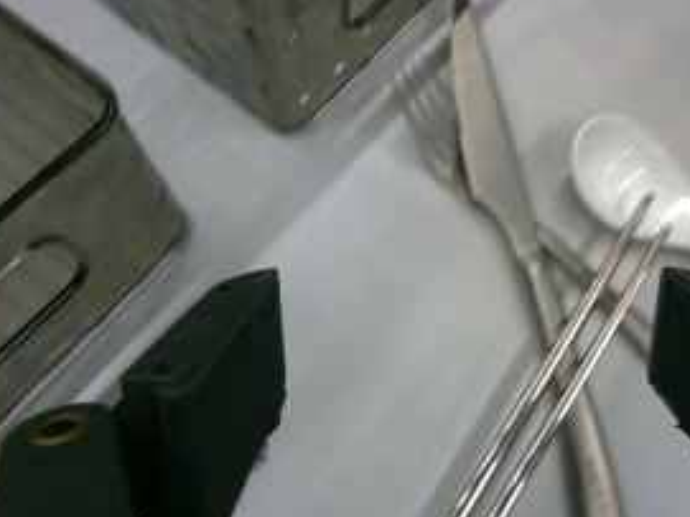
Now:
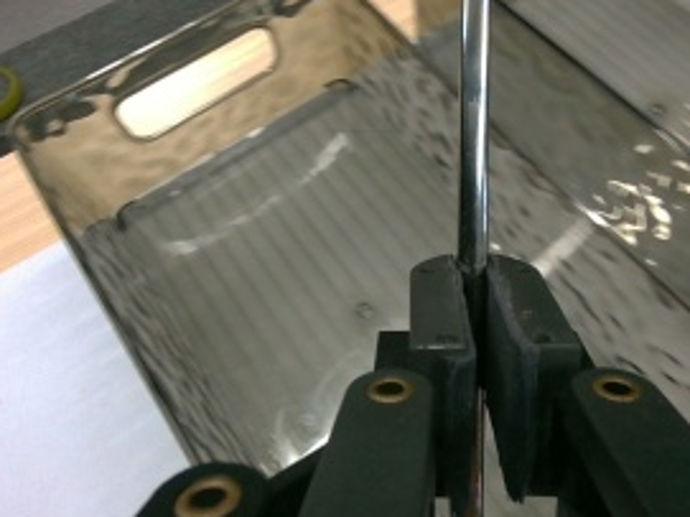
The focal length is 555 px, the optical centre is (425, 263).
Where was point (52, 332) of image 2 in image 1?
out of view
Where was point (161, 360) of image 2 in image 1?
out of view
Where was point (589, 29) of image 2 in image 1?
out of view
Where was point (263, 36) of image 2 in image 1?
out of view
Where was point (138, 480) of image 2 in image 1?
out of view
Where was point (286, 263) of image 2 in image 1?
out of view
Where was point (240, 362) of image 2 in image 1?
out of view
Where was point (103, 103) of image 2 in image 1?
out of view
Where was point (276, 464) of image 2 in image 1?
out of view
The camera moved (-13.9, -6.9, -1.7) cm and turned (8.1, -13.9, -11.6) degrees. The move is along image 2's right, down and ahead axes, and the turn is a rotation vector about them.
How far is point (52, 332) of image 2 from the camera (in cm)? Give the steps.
Match in image 1: out of view, so can't triangulate
Depth ≈ 26.3 cm
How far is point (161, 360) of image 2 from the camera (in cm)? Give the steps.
Match in image 1: out of view, so can't triangulate
Depth ≈ 20.2 cm
